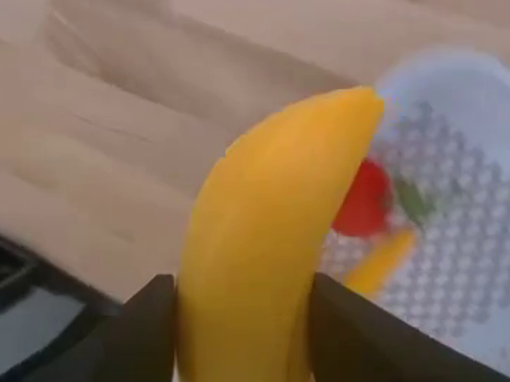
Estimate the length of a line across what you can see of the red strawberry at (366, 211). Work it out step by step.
Physical size ~ 3.6 cm
Edges: (355, 235), (385, 173)
Size in pixels = sqrt((385 - 355)**2 + (235 - 173)**2) = 69 px
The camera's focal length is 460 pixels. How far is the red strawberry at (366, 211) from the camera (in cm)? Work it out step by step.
Distance from the camera = focal length * physical size / size in pixels = 460 * 3.6 / 69 = 24.0 cm
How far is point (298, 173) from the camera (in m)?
0.088
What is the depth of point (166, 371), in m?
0.089
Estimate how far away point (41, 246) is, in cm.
35.5
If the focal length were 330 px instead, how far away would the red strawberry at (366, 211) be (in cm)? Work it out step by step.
Distance from the camera = focal length * physical size / size in pixels = 330 * 3.6 / 69 = 17.2 cm
